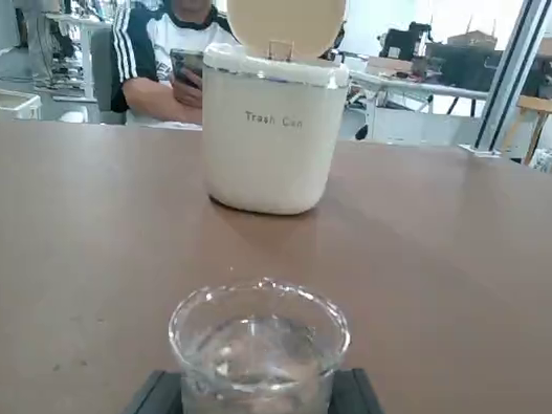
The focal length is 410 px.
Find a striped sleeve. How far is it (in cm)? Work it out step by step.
Location: (133, 60)
Endpoints: (112, 57), (154, 57)
Apparent span = 154 - 112 = 42 px
Actual span ≈ 10.8 cm
Depth = focal length × actual span / apparent span = 410 × 10.8 / 42 = 105.4 cm
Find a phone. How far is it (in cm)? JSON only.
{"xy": [190, 60], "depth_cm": 93.9}
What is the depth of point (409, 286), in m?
0.312
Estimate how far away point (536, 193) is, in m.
0.592
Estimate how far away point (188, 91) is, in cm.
100.3
